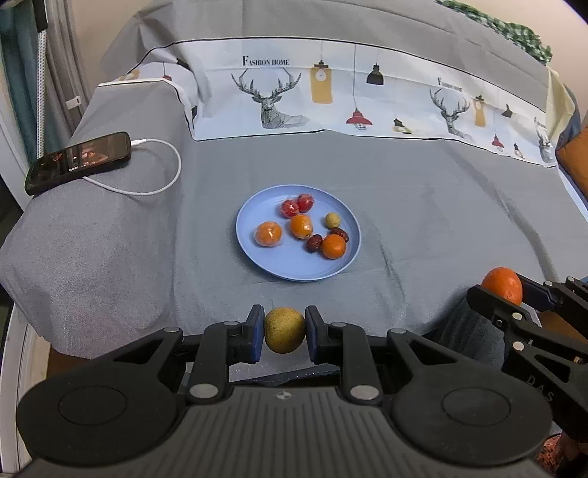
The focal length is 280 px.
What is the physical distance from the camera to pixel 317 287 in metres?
0.396

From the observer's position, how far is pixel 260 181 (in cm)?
52.8

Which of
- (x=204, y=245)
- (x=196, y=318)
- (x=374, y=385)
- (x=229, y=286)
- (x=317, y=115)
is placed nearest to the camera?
(x=374, y=385)

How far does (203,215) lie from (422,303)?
39.6cm

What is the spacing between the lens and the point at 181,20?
488 millimetres

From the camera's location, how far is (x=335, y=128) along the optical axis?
0.673 metres

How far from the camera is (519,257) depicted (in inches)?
17.89

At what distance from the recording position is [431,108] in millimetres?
726

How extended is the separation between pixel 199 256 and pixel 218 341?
0.344m

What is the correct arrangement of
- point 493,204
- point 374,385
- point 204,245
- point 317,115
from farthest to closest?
point 317,115 > point 493,204 > point 204,245 > point 374,385

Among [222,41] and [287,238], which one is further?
[222,41]

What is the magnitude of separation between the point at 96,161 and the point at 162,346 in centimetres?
31.9

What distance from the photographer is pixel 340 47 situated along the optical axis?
610mm

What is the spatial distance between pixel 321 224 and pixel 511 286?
0.343 meters

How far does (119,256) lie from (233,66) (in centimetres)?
59.6

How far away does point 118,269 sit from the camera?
256 mm

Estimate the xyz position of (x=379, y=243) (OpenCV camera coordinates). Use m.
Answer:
(0.160, -0.003, 0.452)

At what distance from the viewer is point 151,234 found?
32.8cm

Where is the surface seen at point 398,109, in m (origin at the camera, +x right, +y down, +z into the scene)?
(0.352, -0.425, 0.725)

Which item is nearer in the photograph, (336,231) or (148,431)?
(148,431)

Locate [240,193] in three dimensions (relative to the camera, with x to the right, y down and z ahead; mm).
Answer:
(-85, -97, 504)

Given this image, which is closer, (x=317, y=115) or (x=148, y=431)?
(x=148, y=431)

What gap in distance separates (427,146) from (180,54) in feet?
2.365
